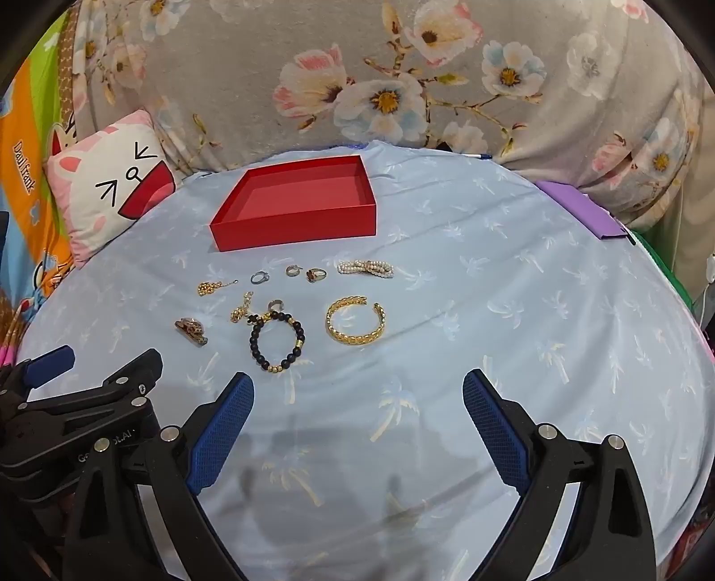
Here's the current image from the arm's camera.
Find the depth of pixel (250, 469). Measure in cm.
I'd say 17.2 centimetres.
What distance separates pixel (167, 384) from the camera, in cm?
Roughly 22.2 centimetres.
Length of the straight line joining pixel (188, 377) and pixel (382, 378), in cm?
Estimated: 18.9 centimetres.
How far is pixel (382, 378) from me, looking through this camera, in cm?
About 23.0 centimetres from the camera.
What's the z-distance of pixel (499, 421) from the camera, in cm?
7.6 centimetres from the camera.
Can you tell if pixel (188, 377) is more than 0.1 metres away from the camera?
yes
